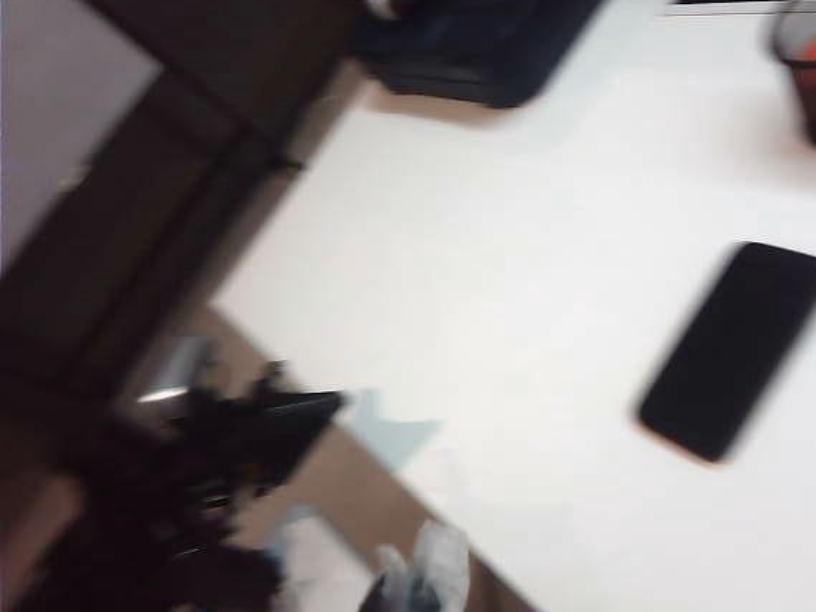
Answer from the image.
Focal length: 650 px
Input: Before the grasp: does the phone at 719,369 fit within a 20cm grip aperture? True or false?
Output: true
